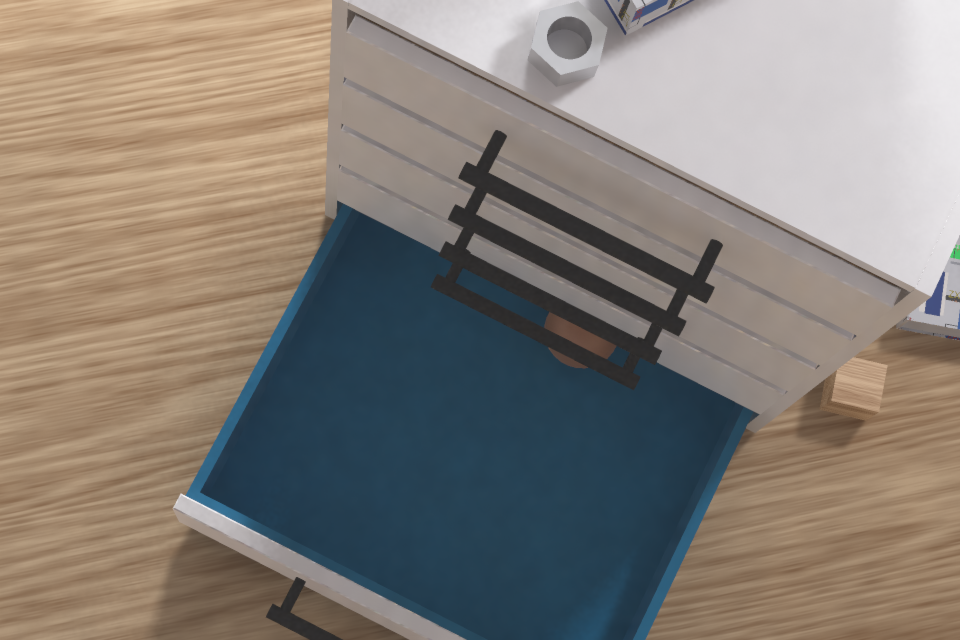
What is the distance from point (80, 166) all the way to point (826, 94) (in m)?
0.662

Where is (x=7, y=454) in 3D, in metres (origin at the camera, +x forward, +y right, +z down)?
(1.550, -0.352, 0.100)

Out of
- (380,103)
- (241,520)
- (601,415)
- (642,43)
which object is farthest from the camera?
(601,415)

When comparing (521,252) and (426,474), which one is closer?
(521,252)

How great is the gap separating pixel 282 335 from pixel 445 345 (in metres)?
0.137

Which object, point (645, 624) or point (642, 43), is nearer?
point (642, 43)

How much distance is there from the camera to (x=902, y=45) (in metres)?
1.181

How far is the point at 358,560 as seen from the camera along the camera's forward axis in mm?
1541

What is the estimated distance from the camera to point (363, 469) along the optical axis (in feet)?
5.106

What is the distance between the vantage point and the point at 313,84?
1.632 meters

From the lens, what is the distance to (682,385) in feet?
5.217

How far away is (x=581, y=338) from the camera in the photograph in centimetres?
153.6

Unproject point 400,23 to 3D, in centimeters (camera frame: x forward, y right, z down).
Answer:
(116.0, -4.4, -16.5)

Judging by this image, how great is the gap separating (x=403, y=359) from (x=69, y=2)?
1.271ft

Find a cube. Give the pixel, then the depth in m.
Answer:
(855,389), 1.575 m

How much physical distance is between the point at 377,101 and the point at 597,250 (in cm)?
17.5

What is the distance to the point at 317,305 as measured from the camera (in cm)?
158.0

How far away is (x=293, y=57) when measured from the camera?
1.635 m
